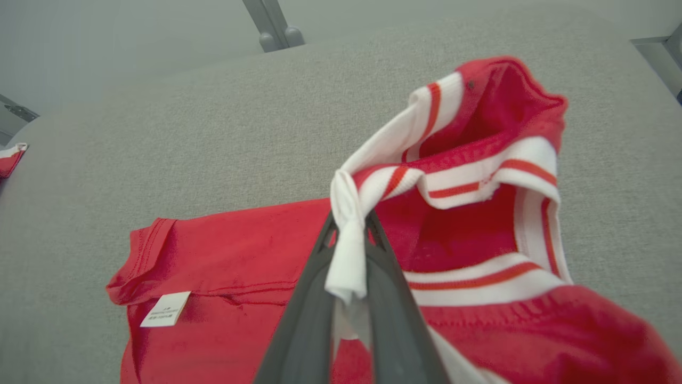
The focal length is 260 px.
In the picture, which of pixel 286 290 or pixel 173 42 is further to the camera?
pixel 173 42

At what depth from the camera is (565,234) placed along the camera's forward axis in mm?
205

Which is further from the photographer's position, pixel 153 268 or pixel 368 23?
pixel 368 23

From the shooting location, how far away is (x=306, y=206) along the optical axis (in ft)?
0.821

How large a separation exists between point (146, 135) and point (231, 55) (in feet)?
1.485

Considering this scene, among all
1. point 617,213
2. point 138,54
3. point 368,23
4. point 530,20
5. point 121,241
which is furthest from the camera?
point 138,54

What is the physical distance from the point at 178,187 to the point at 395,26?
0.353m

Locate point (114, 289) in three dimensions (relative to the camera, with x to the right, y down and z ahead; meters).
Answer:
(-0.204, 0.089, 0.230)

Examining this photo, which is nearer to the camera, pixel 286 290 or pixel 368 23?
pixel 286 290

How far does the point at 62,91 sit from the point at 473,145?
1.248 meters

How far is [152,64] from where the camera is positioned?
730 mm

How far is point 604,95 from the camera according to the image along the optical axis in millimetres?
252

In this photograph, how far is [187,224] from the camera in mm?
263

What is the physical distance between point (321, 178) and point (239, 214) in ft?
0.291

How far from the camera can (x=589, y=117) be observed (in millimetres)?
244

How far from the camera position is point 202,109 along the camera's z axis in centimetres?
35.8

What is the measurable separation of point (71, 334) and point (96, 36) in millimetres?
766

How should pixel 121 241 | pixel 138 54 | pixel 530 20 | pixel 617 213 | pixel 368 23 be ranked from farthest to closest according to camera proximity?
pixel 138 54 → pixel 368 23 → pixel 530 20 → pixel 121 241 → pixel 617 213

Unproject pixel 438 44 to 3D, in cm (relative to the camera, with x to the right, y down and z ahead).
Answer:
(12.4, -18.5, 32.5)

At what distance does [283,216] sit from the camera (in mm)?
250

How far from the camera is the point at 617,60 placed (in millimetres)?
273

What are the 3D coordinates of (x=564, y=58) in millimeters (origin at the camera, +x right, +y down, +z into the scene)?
(250, -148, 281)

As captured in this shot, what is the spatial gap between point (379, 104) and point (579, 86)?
0.206m
